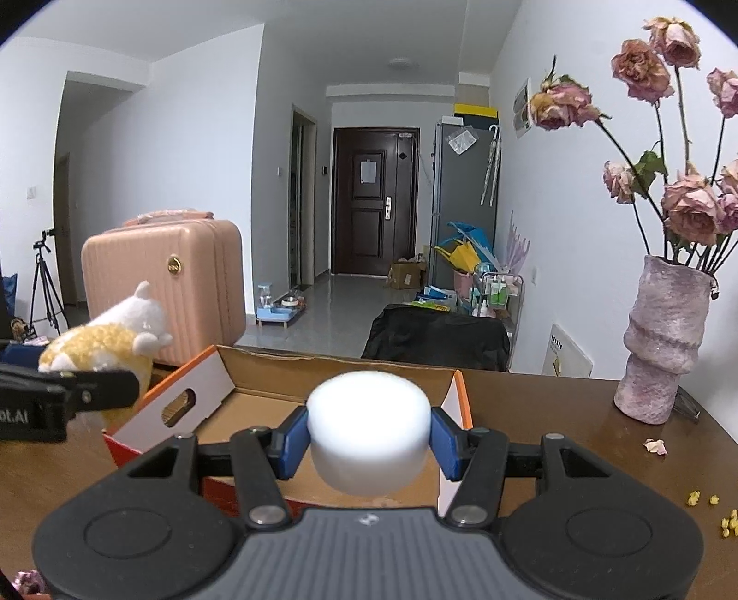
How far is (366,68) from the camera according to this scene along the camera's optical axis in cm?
305.5

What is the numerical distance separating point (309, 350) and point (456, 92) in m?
3.243

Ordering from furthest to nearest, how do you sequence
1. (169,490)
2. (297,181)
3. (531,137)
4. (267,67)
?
(297,181)
(267,67)
(531,137)
(169,490)

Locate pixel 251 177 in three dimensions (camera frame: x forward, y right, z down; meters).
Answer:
(2.408, -0.937, -1.229)

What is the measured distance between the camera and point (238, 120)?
7.293 feet

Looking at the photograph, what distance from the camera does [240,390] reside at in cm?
45.3

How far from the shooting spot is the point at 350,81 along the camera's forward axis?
3.479m

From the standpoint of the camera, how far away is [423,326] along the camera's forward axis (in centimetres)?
120.4

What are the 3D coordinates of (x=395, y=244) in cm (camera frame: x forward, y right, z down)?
(457.4, 33.7, -121.2)

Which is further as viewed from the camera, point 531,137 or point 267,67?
point 267,67

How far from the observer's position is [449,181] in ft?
8.556

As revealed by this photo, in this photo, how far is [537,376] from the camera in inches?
20.86

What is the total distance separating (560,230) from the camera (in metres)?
1.281

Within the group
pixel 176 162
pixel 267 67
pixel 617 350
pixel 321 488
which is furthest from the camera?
pixel 176 162

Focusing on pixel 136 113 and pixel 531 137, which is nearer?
pixel 531 137

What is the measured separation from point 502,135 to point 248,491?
2.966 m

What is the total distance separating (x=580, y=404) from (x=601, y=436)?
85 millimetres

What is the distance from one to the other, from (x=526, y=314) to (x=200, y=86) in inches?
122.48

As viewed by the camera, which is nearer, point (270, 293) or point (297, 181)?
point (270, 293)

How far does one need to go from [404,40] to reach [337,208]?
8.269 feet

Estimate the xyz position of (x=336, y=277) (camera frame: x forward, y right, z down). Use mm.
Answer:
(4676, -470, -774)

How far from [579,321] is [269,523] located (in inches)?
50.93

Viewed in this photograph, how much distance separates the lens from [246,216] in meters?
2.514
